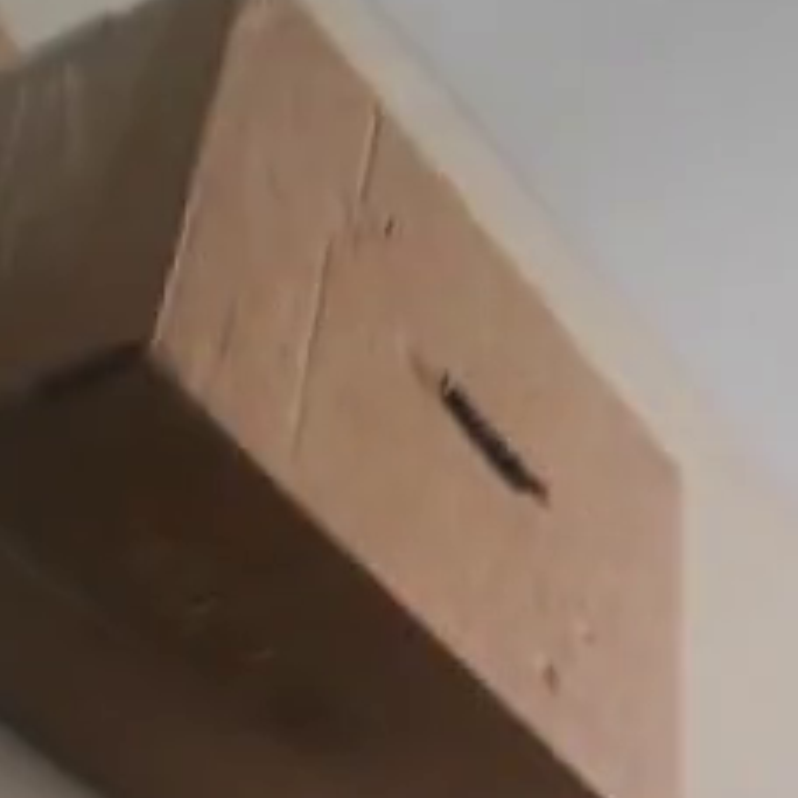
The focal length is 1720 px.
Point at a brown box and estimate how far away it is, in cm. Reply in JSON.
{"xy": [180, 421], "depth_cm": 29.7}
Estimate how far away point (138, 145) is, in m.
0.336
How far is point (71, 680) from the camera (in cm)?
36.0
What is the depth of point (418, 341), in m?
0.372
